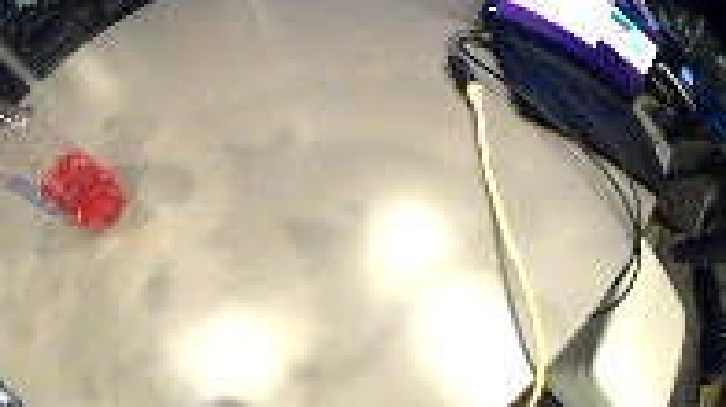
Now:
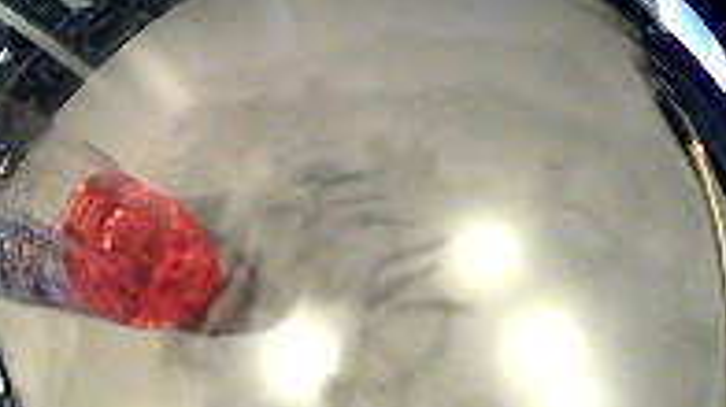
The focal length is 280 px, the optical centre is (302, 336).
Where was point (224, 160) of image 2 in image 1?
[129, 145]
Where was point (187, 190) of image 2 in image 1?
[107, 163]
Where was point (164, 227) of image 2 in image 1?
[94, 170]
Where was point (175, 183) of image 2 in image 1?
[101, 160]
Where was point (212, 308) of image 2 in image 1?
[116, 219]
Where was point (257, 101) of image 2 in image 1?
[151, 110]
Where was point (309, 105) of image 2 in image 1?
[178, 110]
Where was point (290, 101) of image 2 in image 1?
[168, 109]
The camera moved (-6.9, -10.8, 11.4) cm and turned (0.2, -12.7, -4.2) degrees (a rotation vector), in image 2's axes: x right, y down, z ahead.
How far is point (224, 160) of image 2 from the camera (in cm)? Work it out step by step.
In image 1: (129, 145)
Lens distortion: too large to triangulate
Estimated depth ~ 16.2 cm
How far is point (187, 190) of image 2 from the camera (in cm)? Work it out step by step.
In image 1: (107, 163)
Lens distortion: too large to triangulate
Estimated depth ~ 16.7 cm
